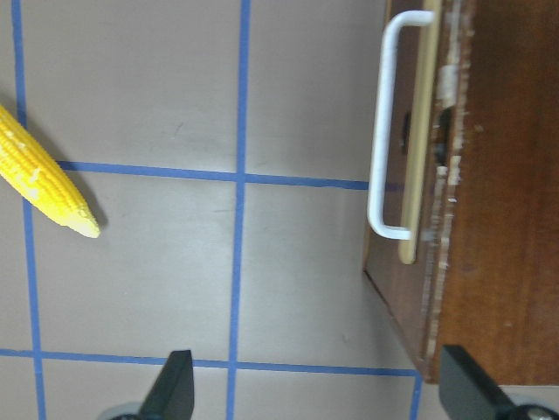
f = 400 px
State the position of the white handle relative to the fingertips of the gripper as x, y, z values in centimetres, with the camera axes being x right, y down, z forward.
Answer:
(7.9, -19.3, 12.4)
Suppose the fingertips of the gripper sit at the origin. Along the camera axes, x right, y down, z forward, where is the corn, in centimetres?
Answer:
(-27.2, -10.2, 25.4)
